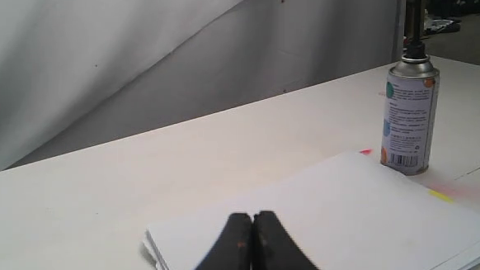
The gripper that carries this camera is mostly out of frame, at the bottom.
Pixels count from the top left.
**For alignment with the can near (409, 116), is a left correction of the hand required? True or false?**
False.

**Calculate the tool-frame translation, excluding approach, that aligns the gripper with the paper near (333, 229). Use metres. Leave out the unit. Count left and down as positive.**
[-0.089, 0.160]

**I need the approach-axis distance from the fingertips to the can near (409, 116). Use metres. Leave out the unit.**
0.379

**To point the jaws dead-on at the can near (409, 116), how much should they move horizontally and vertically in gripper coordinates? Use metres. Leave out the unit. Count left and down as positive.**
[-0.194, 0.066]

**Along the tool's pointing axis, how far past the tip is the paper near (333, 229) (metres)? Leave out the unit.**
0.275

